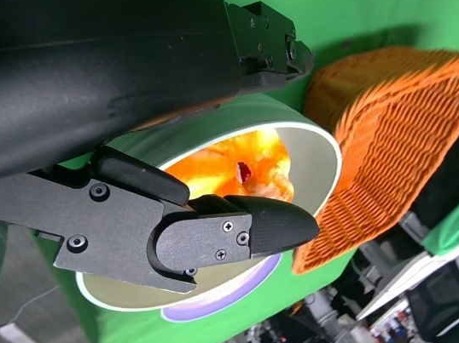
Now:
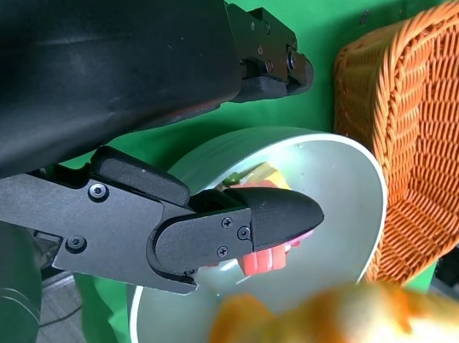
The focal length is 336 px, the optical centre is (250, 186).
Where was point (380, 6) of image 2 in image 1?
[363, 35]
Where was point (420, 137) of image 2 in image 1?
[373, 143]
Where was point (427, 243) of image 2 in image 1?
[355, 231]
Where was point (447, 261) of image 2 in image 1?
hidden
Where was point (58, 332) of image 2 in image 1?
[13, 232]
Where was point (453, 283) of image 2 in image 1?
[382, 241]
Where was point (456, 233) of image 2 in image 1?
[380, 226]
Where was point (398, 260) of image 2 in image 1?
[329, 241]
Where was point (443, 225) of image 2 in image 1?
[372, 217]
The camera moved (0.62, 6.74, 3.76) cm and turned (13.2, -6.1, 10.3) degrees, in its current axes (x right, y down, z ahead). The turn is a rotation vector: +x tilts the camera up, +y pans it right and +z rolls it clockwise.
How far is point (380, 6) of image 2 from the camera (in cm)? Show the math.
Same point in image 1: (363, 35)
Lens distortion: small
Without the rotation = (363, 35) rotated by (-13.2, 6.1, -10.3) degrees = (372, 97)
Parallax in y = 97 − 6 = 91 px
Pixels from centre = 97 − 186 = -89 px
Depth = (focal length × move down − pixels from centre × move ahead) ÷ parallax = (336 × 6.74 − (-89) × 3.76) ÷ 91 = (2264.64 − (-334.64)) ÷ 91 = 2599.28 ÷ 91 = 28.6 cm
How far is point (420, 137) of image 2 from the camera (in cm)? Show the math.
Same point in image 1: (373, 143)
Lens distortion: small
Without the rotation = (373, 143) rotated by (-13.2, 6.1, -10.3) degrees = (411, 195)
Parallax in y = 195 − 137 = 58 px
Pixels from centre = 195 − 186 = 9 px
Depth = (focal length × move down − pixels from centre × move ahead) ÷ parallax = (336 × 6.74 − 9 × 3.76) ÷ 58 = (2264.64 − 33.84) ÷ 58 = 2230.8 ÷ 58 = 38.5 cm
